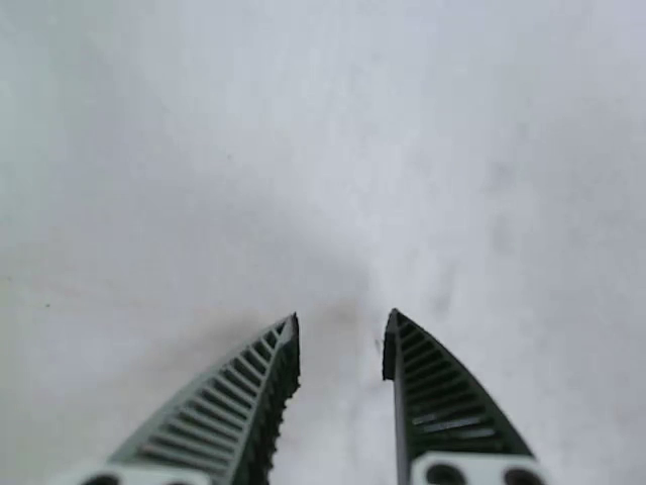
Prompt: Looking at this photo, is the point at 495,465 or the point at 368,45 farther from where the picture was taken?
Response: Of the point at 495,465 and the point at 368,45, the camera is farther from the point at 368,45.

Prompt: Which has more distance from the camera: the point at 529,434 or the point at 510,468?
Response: Given the point at 510,468 and the point at 529,434, the farther one from the lens is the point at 529,434.

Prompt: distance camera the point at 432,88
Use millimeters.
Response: Along the camera's viewing axis, the point at 432,88 is 169 millimeters out.

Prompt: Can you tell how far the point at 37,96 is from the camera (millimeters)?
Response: Seen from the camera, the point at 37,96 lies at a depth of 165 millimeters.

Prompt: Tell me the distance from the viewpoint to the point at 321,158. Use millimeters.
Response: The point at 321,158 is at a depth of 168 millimeters.

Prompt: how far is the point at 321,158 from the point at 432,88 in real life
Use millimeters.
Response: The actual distance between the point at 432,88 and the point at 321,158 is close to 48 millimeters.

